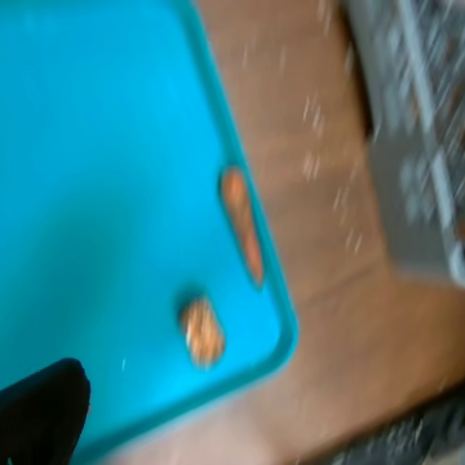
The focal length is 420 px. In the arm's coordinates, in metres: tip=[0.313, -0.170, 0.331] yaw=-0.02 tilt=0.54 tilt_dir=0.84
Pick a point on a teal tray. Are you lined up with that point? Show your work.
Teal tray: pixel (57, 141)
Going straight down, the gripper lands at: (161, 248)
Offset right in the picture ≈ -0.090 m
Offset up in the picture ≈ 0.099 m
Picture right, in the arm's axes = (cos(yaw), sin(yaw)) = (cos(-0.02), sin(-0.02)) = (1.000, -0.020)
Picture up, in the arm's axes = (-sin(yaw), cos(yaw)) = (0.020, 1.000)
Move = offset right * picture right + offset up * picture up = -0.090 * (1.000, -0.020) + 0.099 * (0.020, 1.000) = (-0.088, 0.101) m
New position = tip + move = (0.313, -0.170) + (-0.088, 0.101) = (0.225, -0.069) m
Length of the move = sqrt((-0.088)^2 + 0.101^2) = 0.134 m
Lined up (within 0.02 m)? 0.134 >= 0.02, so no
